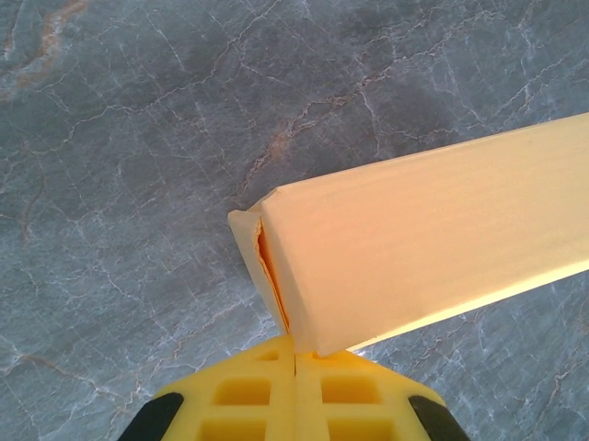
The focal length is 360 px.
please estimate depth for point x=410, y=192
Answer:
I'd estimate 9.2 centimeters.
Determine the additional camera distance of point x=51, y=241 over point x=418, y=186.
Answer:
About 6.6 centimeters further away.
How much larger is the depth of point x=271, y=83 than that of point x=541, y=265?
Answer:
It's 10.8 centimeters farther away.
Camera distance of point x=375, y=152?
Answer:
Looks like 21.7 centimeters.
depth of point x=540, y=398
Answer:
It's 26.8 centimeters away.
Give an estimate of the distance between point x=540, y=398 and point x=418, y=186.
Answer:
Close to 27.3 centimeters.
